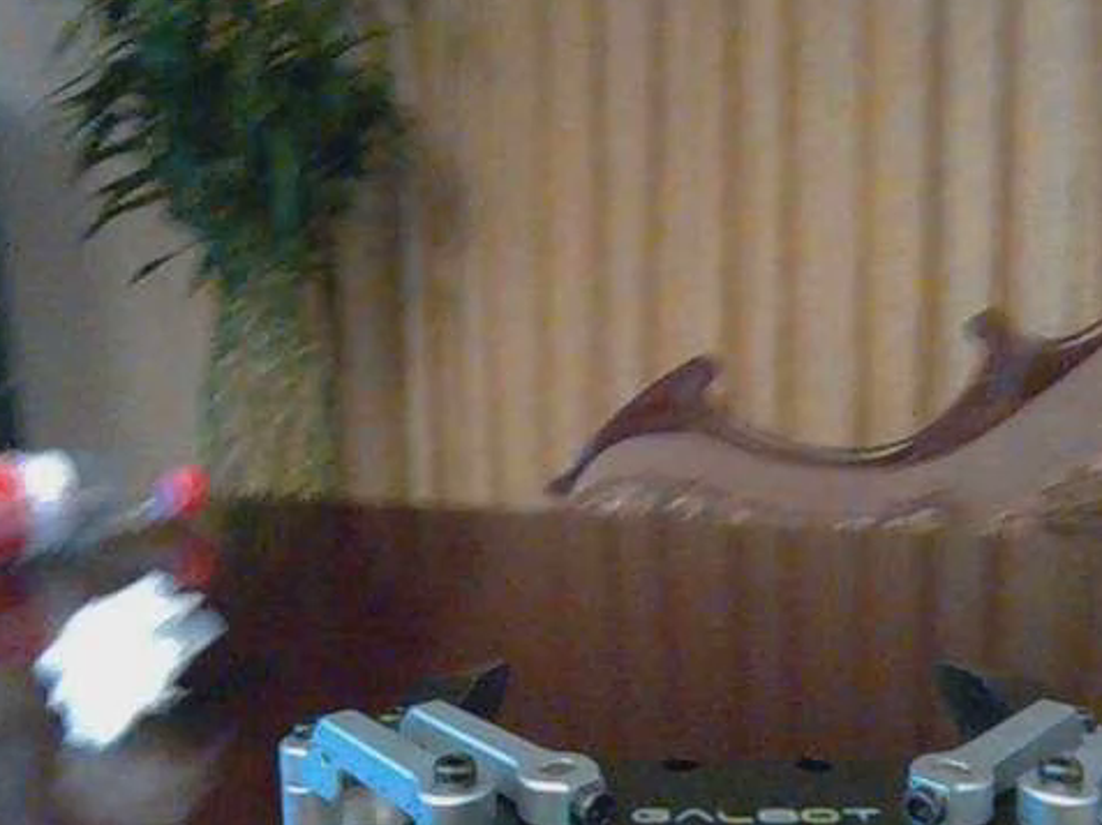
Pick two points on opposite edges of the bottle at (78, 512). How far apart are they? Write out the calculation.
Actual size ≈ 5.4 cm
Endpoints: (73, 457), (81, 544)
Size in pixels = √((81 - 73)² + (544 - 457)²) = 87 px
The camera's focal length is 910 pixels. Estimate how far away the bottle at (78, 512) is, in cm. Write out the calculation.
Distance from the camera = focal length × actual size / size in pixels = 910 × 5.4 / 87 = 56.5 cm
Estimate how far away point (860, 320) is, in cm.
223.0
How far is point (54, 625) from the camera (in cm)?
41.1
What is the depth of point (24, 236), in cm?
231.5
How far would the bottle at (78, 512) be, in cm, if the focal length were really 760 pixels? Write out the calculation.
Distance from the camera = focal length × actual size / size in pixels = 760 × 5.4 / 87 = 47.2 cm
